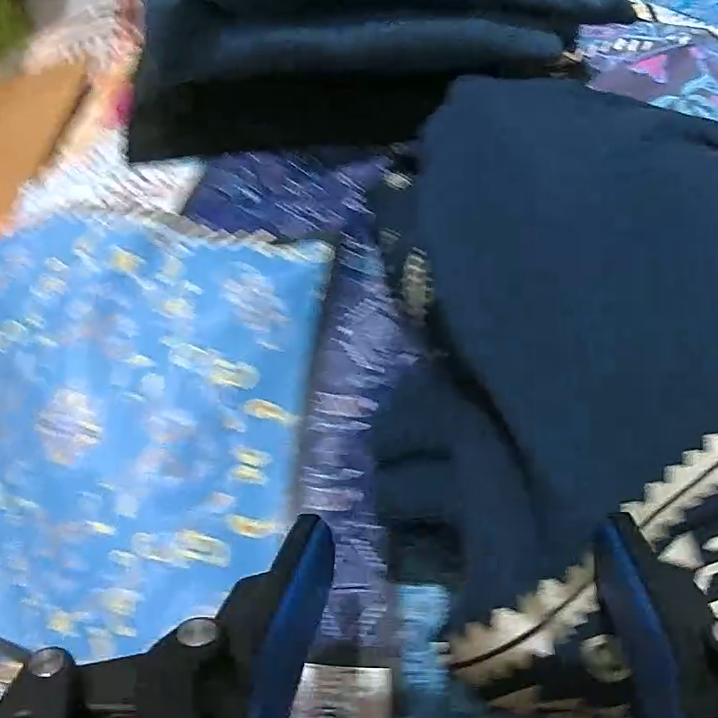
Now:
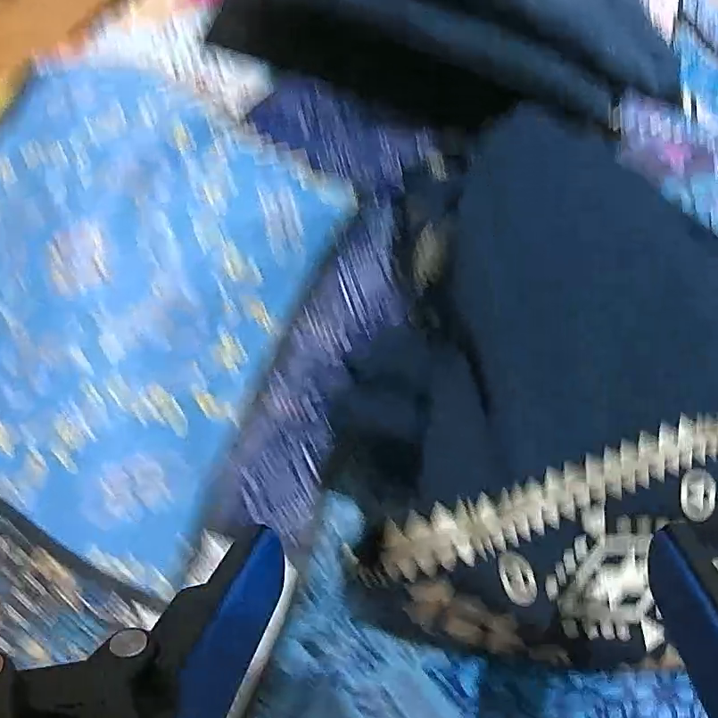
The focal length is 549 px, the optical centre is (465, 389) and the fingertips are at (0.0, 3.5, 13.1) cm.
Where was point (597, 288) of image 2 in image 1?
[600, 245]
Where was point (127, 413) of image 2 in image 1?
[164, 564]
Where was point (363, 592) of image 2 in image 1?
[465, 686]
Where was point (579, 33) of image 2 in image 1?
out of view
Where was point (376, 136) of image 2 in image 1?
[335, 179]
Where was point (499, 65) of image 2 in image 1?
[419, 51]
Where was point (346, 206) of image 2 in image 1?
[320, 258]
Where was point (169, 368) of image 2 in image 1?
[190, 505]
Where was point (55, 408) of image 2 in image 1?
[96, 581]
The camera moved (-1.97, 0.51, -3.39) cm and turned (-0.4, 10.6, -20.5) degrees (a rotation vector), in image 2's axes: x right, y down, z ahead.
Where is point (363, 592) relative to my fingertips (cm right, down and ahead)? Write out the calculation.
Same point in image 1: (465, 686)
Lens distortion: noticeable, but triangulation still works here
With the camera's turn undone = (465, 686) rotated by (0.4, -10.6, 20.5) degrees = (257, 654)
Parallax in x = 257 - 363 = -106 px
Pixels from centre = 257 - 465 = -208 px
Depth = (focal length × move right - pixels from centre × move ahead) / parallax = (549 × (-1.97) - (-208) × (-3.39)) / (-106) = (-1081.53 - 705.12) / (-106) = -1786.65 / (-106) = 16.9 cm
Right of the camera ≈ -3.3 cm
Down from the camera ≈ 6.6 cm
From the fingertips = (right, down, depth) - fingertips = (-3.3, 6.6, 16.9) - (0.0, 3.5, 13.1) = (-3.3, 3.1, 3.8) cm
Would closing now pinch that exact spot? no
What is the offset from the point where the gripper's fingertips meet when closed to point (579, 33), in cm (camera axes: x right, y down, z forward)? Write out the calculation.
Same point in image 1: out of view, so can't triangulate
Depth by eye ≈ 22.6 cm
Right of the camera ≈ 5.6 cm
Down from the camera ≈ -17.6 cm
From the fingertips = (right, down, depth) - fingertips = (5.6, -17.6, 22.6) - (0.0, 3.5, 13.1) = (5.6, -21.1, 9.5) cm
Would closing now pinch that exact spot? no
